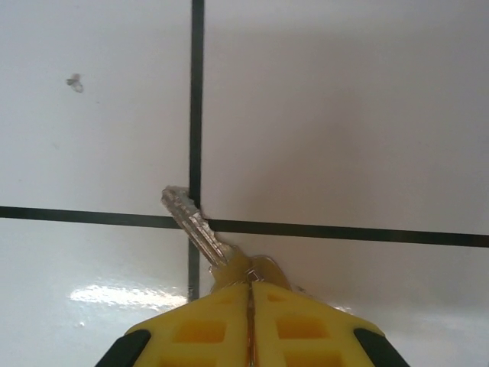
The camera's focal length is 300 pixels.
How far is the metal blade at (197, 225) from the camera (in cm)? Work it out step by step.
Actual span ≈ 3.1 cm
Edge pixels: (168, 187), (226, 264)
Span in the image = √((226 - 168)² + (264 - 187)²) = 96 px
Depth = focal length × actual span / span in the image = 300 × 3.1 / 96 = 9.7 cm
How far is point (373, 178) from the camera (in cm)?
9.1
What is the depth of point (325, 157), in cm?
9.1
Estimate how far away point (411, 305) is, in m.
0.097
